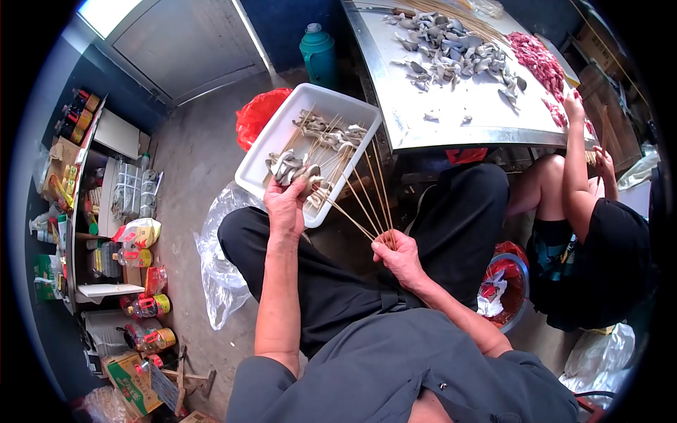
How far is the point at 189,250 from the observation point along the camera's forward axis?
864 millimetres

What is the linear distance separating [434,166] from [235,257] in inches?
31.12

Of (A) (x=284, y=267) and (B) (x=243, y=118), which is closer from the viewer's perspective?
(A) (x=284, y=267)

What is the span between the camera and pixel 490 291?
584mm

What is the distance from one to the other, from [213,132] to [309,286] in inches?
39.97

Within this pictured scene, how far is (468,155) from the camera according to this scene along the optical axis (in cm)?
61.9

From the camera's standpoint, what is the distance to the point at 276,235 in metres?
0.355

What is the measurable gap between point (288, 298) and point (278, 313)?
0.033 m

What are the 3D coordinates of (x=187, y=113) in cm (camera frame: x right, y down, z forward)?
(-96.0, -66.2, 102.5)

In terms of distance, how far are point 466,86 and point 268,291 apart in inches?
22.46

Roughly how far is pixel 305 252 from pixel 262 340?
20.0 centimetres

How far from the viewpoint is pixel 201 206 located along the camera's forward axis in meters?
0.888

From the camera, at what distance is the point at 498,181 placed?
1.029 ft

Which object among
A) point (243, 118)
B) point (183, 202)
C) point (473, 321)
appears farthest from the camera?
point (183, 202)

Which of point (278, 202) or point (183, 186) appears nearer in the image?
point (278, 202)

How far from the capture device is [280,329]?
32.3 centimetres

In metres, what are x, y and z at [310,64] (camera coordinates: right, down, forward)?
(-0.108, -0.615, 0.709)

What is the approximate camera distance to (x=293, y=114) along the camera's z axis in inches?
23.52

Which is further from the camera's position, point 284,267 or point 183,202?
point 183,202

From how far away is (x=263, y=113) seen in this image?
0.708m

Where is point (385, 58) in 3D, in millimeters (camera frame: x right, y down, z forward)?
(105, -345, 371)

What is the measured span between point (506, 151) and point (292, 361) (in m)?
1.173

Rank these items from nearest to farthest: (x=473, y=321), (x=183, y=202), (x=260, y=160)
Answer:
(x=473, y=321) → (x=260, y=160) → (x=183, y=202)
